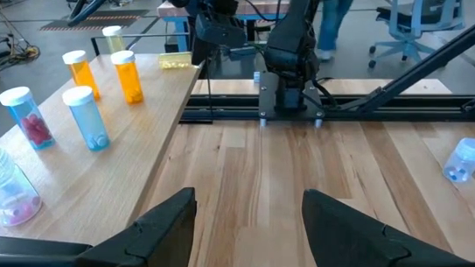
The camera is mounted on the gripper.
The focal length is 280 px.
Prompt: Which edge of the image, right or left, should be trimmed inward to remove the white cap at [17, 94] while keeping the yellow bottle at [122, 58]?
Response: left

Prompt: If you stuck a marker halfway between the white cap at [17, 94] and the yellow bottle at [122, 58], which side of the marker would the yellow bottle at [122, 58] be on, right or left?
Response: right

